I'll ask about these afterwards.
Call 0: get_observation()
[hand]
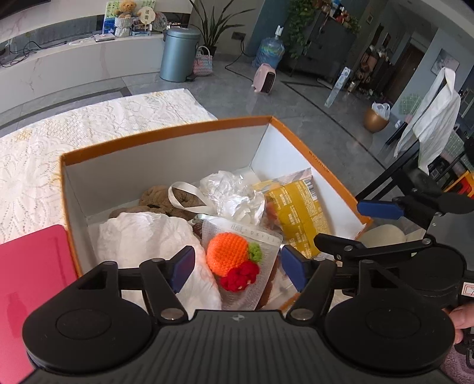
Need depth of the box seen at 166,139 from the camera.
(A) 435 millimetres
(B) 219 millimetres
B
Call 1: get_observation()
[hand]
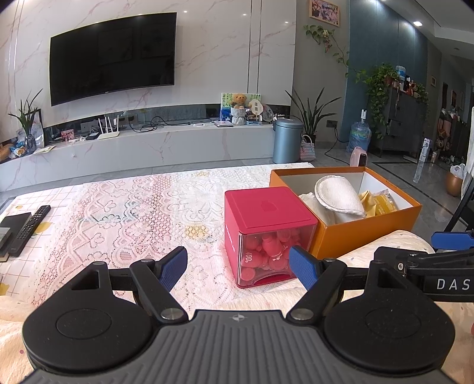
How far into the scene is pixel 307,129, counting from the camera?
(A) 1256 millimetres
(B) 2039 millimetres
B
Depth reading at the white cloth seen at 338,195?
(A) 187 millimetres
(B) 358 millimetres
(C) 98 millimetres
B
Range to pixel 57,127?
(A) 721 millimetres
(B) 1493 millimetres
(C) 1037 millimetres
B
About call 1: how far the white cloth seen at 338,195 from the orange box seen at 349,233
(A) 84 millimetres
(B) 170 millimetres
A
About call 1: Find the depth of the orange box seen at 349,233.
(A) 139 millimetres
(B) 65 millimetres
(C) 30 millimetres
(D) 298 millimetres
D
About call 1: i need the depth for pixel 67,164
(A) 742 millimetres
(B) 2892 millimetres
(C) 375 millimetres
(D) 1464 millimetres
D
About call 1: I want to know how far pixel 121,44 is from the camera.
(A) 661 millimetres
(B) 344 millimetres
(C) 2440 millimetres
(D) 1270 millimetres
D
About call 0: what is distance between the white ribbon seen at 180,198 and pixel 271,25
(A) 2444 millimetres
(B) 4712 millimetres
A
